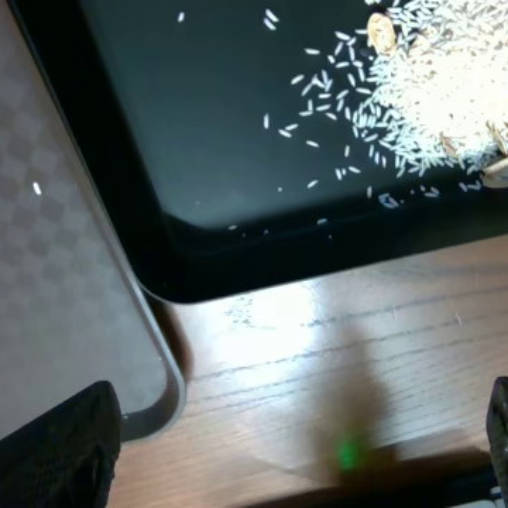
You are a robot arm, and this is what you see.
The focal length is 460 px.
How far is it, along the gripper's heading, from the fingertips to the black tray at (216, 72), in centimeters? 16.7 cm
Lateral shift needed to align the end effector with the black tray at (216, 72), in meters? 0.039 m to the left
